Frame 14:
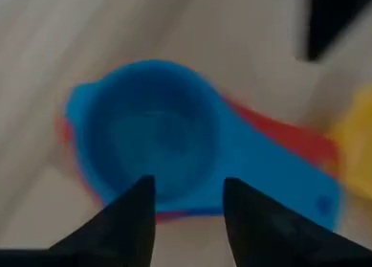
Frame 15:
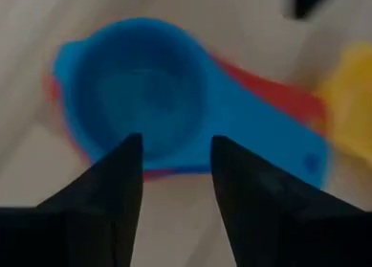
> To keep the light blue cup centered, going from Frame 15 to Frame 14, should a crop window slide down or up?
Down
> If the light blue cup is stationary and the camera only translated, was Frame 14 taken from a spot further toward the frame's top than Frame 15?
Yes
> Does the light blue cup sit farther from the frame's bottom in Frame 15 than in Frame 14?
Yes
